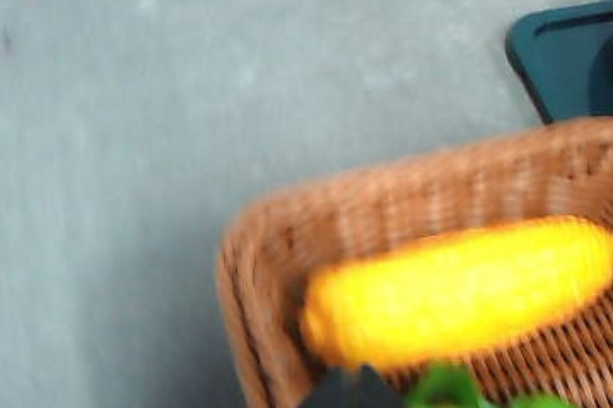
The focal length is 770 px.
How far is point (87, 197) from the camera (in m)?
0.374
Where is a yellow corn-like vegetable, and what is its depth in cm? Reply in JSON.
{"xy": [460, 294], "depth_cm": 28.5}
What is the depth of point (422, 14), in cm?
45.9
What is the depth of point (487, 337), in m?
0.293
